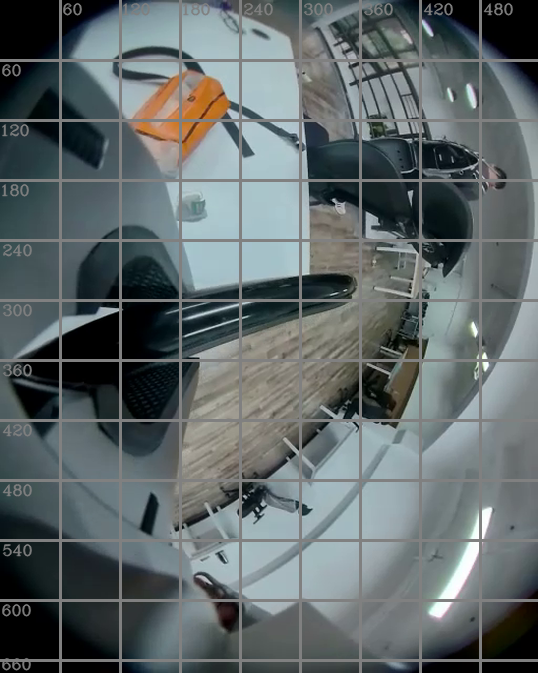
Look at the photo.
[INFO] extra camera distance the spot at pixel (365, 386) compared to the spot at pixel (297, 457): 108 cm
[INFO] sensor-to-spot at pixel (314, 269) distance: 147 cm
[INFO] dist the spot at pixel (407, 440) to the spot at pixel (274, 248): 404 cm
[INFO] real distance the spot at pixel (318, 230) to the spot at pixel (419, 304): 634 cm
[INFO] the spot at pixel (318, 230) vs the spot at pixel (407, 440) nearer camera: the spot at pixel (318, 230)
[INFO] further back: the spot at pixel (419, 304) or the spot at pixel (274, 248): the spot at pixel (419, 304)
